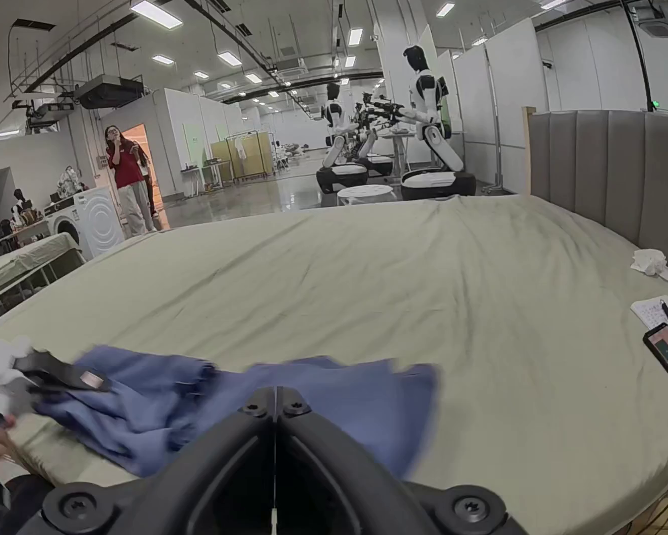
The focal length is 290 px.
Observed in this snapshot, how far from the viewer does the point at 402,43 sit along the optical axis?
463.8 cm

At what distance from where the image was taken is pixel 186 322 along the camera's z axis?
451 millimetres

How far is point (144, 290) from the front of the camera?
1.957 feet

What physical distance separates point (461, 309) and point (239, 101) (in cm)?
859.6

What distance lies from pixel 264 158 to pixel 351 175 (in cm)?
435.0

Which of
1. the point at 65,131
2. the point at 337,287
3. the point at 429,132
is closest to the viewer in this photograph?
the point at 337,287

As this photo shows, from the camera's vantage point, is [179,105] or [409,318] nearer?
[409,318]

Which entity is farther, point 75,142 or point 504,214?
point 75,142

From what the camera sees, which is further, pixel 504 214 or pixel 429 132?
pixel 429 132

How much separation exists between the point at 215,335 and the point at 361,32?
7.718 metres

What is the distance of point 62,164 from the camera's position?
15.826 feet

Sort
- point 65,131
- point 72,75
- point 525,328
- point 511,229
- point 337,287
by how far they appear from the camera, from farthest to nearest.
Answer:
point 65,131 > point 72,75 > point 511,229 > point 337,287 > point 525,328

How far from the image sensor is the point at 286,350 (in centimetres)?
37.4

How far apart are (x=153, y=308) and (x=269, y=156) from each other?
24.553 ft

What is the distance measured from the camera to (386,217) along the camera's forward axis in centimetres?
94.9

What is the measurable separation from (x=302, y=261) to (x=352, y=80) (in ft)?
28.139

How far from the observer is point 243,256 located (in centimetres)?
73.2

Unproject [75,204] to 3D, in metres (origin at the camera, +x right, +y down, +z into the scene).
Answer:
(-2.378, -0.619, 1.868)

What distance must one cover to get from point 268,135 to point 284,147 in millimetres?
574

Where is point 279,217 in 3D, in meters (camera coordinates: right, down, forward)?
(-0.216, -0.204, 1.122)

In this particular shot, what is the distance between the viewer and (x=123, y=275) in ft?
2.360

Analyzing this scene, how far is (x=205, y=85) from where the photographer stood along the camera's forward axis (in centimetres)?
695.7

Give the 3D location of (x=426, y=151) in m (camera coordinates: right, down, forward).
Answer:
(1.784, -2.115, 4.936)
